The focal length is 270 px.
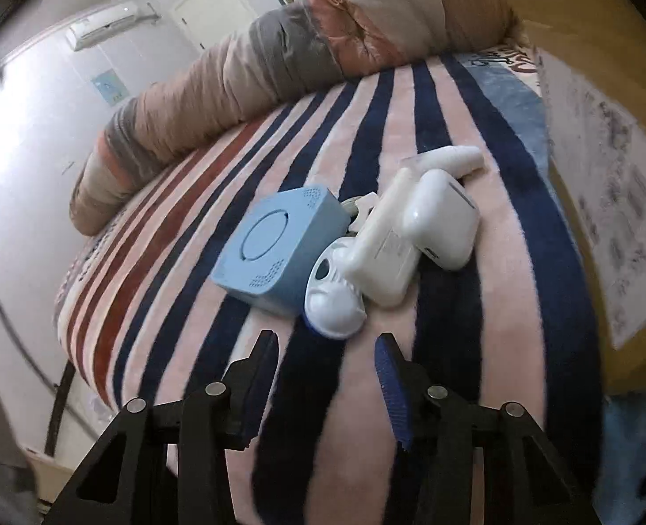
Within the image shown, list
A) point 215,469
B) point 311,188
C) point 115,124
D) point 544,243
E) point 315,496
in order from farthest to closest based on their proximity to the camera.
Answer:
point 115,124
point 311,188
point 544,243
point 315,496
point 215,469

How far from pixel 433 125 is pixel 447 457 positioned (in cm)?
27.1

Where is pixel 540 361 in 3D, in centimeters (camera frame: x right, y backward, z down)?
(9.2, -8.3, 4.1)

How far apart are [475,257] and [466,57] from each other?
1.622 feet

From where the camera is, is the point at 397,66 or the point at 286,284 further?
the point at 397,66

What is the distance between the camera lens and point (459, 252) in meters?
0.124

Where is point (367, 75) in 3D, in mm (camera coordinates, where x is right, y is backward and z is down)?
(92, -466, -389)

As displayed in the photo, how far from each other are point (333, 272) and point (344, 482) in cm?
10.1

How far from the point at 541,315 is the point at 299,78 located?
583 mm

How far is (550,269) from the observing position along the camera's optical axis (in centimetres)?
10.3

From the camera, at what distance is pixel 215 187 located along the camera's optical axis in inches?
14.35

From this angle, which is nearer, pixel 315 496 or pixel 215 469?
pixel 215 469

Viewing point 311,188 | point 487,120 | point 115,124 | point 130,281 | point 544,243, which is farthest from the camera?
point 115,124

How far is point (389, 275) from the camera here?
0.129m

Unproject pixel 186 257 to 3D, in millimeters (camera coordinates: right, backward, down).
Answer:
(-145, -265, -6)

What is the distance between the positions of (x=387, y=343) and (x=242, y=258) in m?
0.109

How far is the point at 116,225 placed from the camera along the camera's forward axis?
0.606m

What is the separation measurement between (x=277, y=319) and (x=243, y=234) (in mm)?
67

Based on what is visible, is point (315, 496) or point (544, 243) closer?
point (315, 496)

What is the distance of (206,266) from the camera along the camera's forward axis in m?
0.235

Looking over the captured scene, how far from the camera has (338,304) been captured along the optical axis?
12.9cm

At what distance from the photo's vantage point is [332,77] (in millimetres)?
478

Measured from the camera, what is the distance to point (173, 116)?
53.0cm
